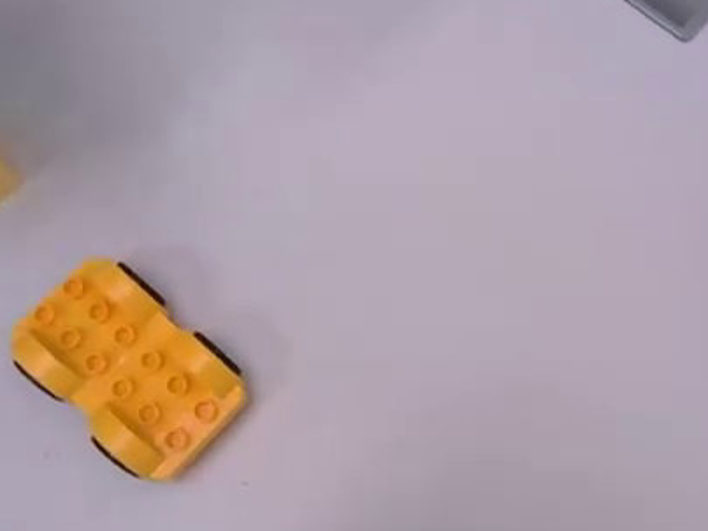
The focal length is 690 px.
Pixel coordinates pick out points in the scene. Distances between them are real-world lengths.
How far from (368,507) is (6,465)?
15.6 cm

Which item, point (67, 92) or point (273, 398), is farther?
point (67, 92)

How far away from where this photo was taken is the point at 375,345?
1.029 feet

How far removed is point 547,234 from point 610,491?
123 mm

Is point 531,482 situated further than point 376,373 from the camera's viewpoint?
No

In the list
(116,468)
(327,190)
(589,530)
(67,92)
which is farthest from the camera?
(67,92)

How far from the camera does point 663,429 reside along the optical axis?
29.3 centimetres

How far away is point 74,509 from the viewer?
0.294m

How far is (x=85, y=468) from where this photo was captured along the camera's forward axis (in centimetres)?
30.0

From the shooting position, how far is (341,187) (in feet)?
1.125

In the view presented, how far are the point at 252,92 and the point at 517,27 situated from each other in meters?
0.144

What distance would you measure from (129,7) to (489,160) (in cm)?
20.5

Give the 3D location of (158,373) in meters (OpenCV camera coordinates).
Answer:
(-0.081, 0.045, 0.293)

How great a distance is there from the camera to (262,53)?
373 millimetres

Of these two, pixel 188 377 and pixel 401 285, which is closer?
pixel 188 377

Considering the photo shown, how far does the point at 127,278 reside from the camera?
0.299m

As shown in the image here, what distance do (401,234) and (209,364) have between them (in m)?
0.109

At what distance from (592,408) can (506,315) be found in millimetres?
58

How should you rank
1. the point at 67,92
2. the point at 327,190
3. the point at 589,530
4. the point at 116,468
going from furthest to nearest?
the point at 67,92 → the point at 327,190 → the point at 116,468 → the point at 589,530

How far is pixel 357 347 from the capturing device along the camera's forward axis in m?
0.314

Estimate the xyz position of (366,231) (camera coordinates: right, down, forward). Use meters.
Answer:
(0.006, -0.016, 0.334)

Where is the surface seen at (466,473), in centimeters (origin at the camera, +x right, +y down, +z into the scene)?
(4.9, 9.1, 29.1)

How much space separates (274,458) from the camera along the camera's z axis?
29.7cm
